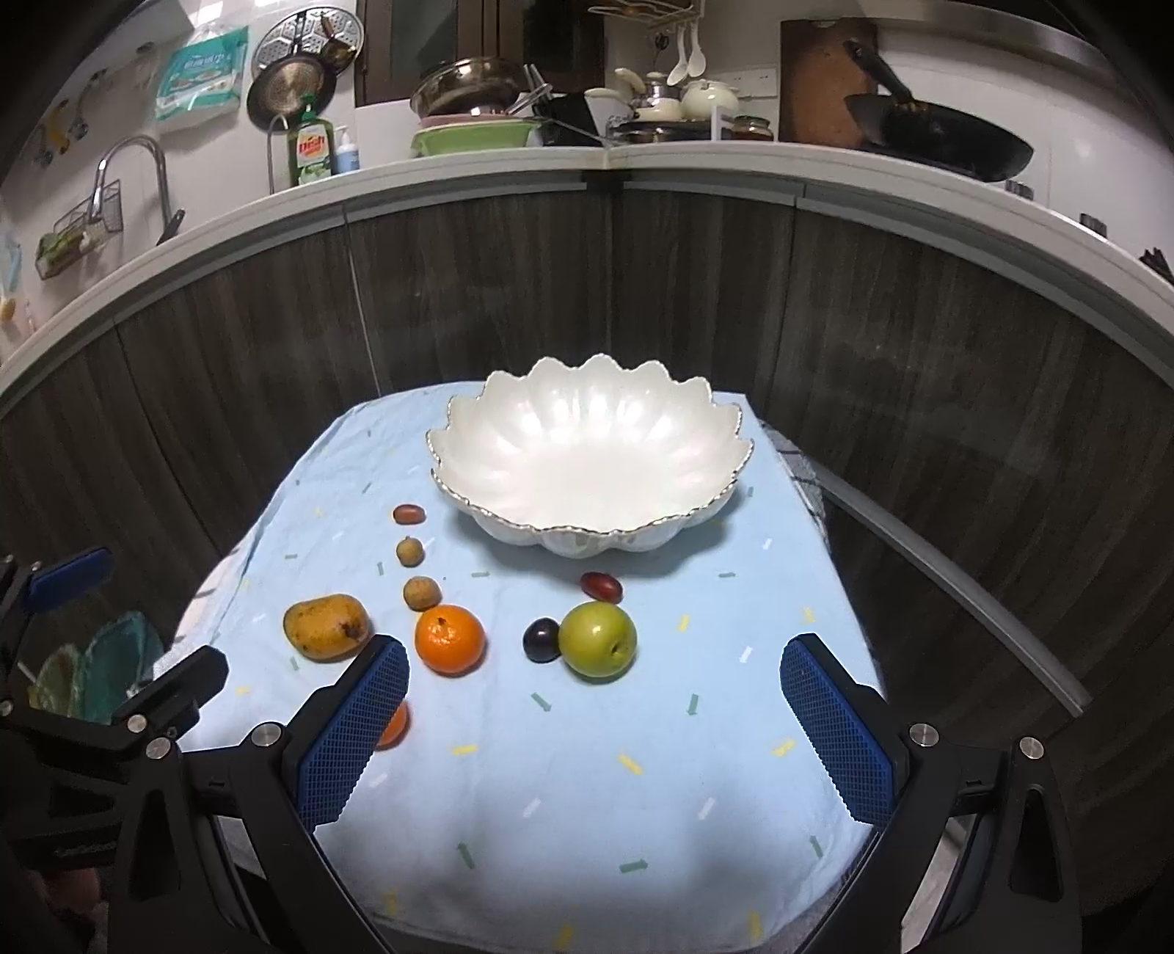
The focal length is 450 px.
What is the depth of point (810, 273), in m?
0.424
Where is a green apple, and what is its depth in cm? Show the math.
Pixel: (596, 641)
Edge pixels: (558, 641), (637, 641)
Size in the image = 637 - 558 = 79 px
Real size ≈ 4.8 cm
Depth = focal length * real size / size in the image = 450 * 4.8 / 79 = 27.3 cm
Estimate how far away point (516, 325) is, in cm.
72.0
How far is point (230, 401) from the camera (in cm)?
50.9
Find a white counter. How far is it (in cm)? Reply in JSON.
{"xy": [661, 158], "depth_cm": 50.1}
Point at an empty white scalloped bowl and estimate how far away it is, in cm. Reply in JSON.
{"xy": [723, 496], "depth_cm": 31.3}
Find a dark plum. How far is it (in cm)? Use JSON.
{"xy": [541, 639], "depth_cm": 28.0}
